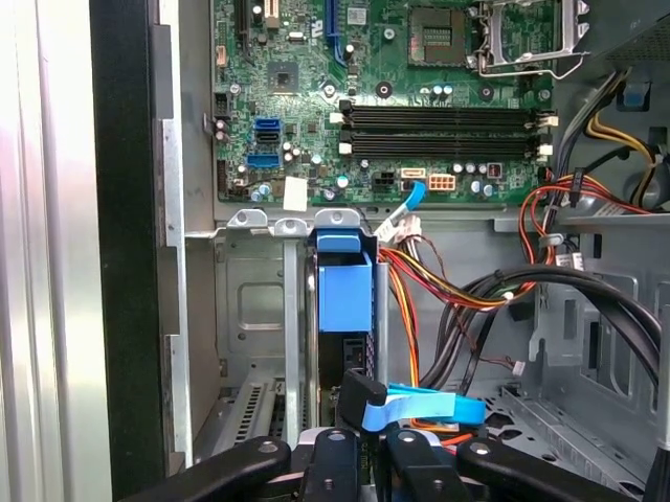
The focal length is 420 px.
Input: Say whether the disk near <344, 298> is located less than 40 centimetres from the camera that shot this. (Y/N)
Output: Y
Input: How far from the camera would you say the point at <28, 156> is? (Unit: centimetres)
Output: Somewhere near 30.6 centimetres.
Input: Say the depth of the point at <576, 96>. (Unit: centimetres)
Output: It's about 31.8 centimetres away.
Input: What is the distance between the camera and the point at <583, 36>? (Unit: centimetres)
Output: Close to 27.8 centimetres.
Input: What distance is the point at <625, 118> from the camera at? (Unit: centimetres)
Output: That's 32.1 centimetres.
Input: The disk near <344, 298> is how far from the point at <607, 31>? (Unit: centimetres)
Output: I get 25.3 centimetres.
